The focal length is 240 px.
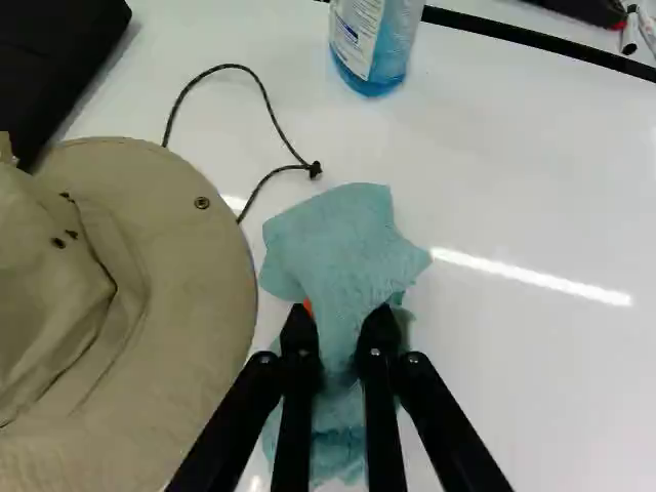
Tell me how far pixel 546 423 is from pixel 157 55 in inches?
21.24

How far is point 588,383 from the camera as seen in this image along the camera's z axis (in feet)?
0.654

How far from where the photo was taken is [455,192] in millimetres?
248

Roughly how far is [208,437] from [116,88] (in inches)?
14.53

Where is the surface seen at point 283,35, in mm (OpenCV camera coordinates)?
(-66, -273, 302)

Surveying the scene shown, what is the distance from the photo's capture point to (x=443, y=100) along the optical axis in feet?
0.931

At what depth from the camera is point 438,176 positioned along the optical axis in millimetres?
253

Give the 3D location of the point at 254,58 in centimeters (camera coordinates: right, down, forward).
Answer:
(-9.7, -23.2, 28.8)

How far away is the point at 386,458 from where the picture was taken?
0.274 ft

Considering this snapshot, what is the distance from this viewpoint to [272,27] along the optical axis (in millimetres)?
305

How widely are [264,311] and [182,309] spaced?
62mm

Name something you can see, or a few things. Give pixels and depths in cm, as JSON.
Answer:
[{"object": "green towel", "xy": [343, 241], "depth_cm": 14.5}, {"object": "tan hat", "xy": [169, 297], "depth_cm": 19.1}]

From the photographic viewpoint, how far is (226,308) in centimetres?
19.8

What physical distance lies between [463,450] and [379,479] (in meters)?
0.032

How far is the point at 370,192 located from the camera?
6.44 inches

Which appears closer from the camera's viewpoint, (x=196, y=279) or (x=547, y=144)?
(x=196, y=279)

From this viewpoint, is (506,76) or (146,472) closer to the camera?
(146,472)

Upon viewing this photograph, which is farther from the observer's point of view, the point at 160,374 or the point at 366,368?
the point at 160,374
